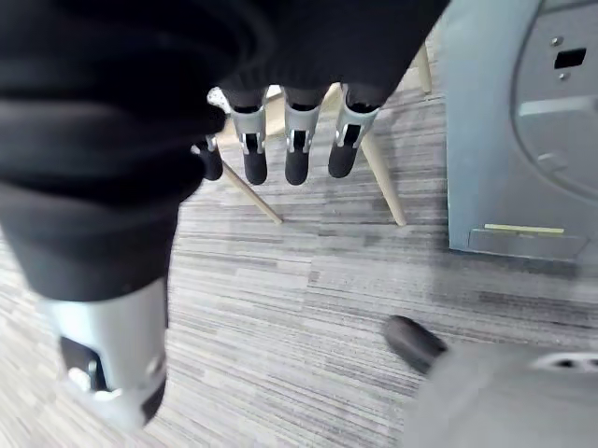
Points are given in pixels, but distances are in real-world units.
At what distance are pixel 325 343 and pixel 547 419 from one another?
0.576 metres

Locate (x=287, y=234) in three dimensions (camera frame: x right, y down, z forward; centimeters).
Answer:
(-1.4, -1.6, 78.5)

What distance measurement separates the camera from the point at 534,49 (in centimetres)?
19.8

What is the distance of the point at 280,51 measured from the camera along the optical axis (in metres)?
0.071

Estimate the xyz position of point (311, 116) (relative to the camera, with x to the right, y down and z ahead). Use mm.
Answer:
(10, -65, 154)

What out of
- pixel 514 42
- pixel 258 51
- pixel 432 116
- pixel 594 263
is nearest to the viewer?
pixel 258 51

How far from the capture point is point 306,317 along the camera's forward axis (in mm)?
668

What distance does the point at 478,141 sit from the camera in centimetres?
29.3

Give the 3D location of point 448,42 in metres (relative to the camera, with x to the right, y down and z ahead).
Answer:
(0.114, -0.145, 0.213)

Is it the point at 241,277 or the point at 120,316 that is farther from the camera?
the point at 241,277

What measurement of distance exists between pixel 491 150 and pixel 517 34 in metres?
0.126

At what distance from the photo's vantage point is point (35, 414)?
104.2 centimetres

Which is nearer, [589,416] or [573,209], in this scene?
[589,416]

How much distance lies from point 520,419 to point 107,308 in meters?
0.108

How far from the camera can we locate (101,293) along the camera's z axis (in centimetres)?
6.4

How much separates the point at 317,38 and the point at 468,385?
0.114 m

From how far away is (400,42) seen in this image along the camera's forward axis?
0.076m

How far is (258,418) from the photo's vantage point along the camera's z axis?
2.090 ft

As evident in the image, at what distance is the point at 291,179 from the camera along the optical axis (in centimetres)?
19.2

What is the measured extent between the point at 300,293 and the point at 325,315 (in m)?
0.085

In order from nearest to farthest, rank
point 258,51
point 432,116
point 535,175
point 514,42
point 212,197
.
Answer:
1. point 258,51
2. point 514,42
3. point 535,175
4. point 432,116
5. point 212,197

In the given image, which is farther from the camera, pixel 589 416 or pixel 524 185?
pixel 524 185

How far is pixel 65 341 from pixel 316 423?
61.2 centimetres
